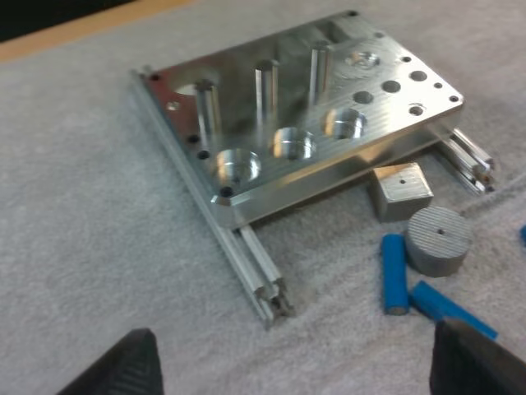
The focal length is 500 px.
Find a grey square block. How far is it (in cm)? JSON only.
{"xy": [400, 191], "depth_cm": 42.0}
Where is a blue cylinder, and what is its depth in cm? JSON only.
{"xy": [393, 247], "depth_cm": 40.1}
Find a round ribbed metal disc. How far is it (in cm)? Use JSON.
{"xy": [439, 236], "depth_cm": 39.2}
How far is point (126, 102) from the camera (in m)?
0.54
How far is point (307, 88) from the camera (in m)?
0.46
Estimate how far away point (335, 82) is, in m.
0.47
